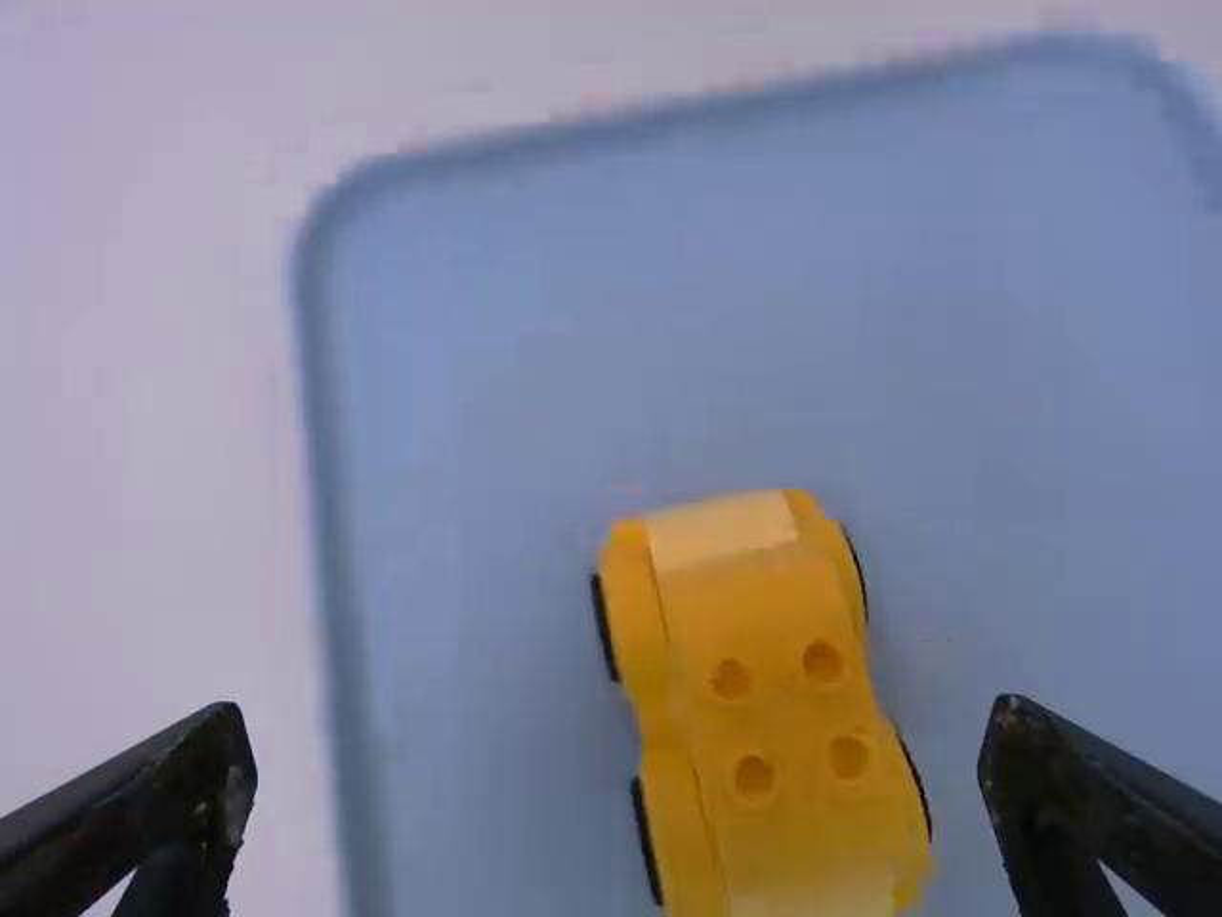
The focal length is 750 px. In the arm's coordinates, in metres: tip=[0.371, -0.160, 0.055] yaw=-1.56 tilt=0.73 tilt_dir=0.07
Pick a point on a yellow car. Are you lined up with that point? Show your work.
Yellow car: at (778, 660)
Spot straight below the gripper: (635, 717)
Offset right in the image ≈ 0.026 m
Offset up in the image ≈ 0.010 m
Image right, in the arm's axes = (cos(yaw), sin(yaw)) = (cos(-1.56), sin(-1.56)) = (0.011, -1.000)
Image up, in the arm's axes = (-sin(yaw), cos(yaw)) = (1.000, 0.011)
Move = offset right · image right + offset up · image up = 0.026 · (0.011, -1.000) + 0.010 · (1.000, 0.011) = (0.010, -0.026) m
New position = tip + move = (0.371, -0.160) + (0.010, -0.026) = (0.381, -0.186) m
Distance to move = √(0.010² + (-0.026)²) = 0.028 m
Lined up (within 0.02 m)? 0.028 ≥ 0.02, so no
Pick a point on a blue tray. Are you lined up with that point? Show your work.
Blue tray: at (459, 400)
Spot straight below the gripper: (635, 717)
Offset right in the image ≈ -0.049 m
Offset up in the image ≈ 0.082 m
Image right, in the arm's axes = (cos(yaw), sin(yaw)) = (cos(-1.56), sin(-1.56)) = (0.011, -1.000)
Image up, in the arm's axes = (-sin(yaw), cos(yaw)) = (1.000, 0.011)
Move = offset right · image right + offset up · image up = -0.049 · (0.011, -1.000) + 0.082 · (1.000, 0.011) = (0.081, 0.050) m
New position = tip + move = (0.371, -0.160) + (0.081, 0.050) = (0.452, -0.110) m
Distance to move = √(0.081² + 0.050²) = 0.095 m
Lined up (within 0.02 m)? 0.095 ≥ 0.02, so no
